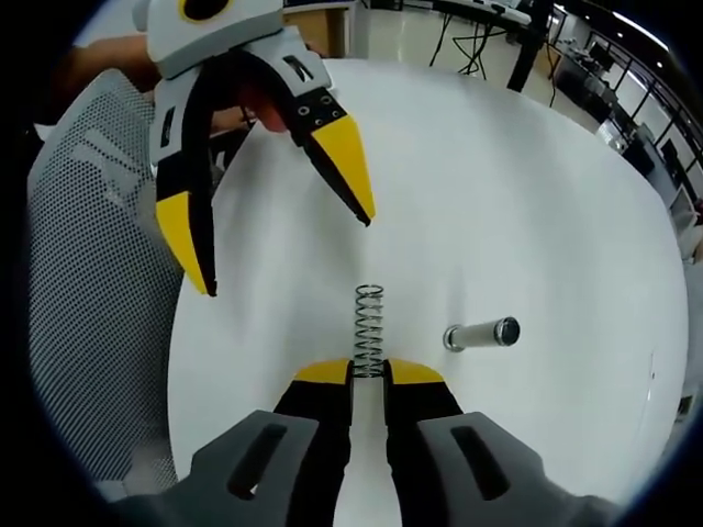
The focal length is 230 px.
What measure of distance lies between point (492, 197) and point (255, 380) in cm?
22.3

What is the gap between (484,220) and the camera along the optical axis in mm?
160

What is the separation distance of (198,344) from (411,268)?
15.7cm

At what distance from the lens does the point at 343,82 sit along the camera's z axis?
241 mm

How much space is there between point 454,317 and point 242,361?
0.136m

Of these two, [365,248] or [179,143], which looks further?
[365,248]

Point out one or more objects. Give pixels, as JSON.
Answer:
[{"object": "small thin wire spring", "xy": [370, 320]}]

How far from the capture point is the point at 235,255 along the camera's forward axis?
5.94 inches

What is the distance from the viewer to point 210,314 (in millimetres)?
134

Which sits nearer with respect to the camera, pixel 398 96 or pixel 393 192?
pixel 393 192

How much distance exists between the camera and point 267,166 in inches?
7.20

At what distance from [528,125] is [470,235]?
247 millimetres

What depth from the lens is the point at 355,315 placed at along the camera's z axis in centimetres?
13.5

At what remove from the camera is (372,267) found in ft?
0.480

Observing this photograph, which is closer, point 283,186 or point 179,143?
point 179,143

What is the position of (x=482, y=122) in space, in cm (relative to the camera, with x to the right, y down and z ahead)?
(14.6, -16.4, 21.3)

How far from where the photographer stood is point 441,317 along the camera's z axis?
13.3 cm

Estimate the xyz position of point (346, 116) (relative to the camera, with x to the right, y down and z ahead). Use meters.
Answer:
(-0.006, -0.064, 0.090)
